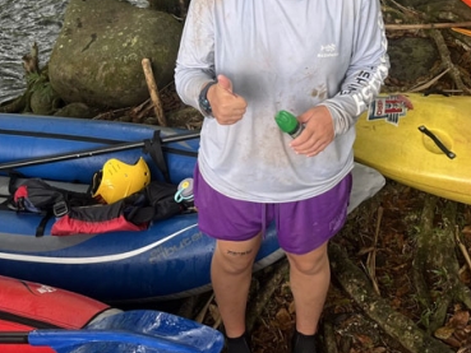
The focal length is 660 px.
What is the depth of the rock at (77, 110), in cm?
476.0
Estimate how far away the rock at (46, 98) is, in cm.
512.5
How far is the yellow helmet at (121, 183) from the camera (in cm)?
329.3
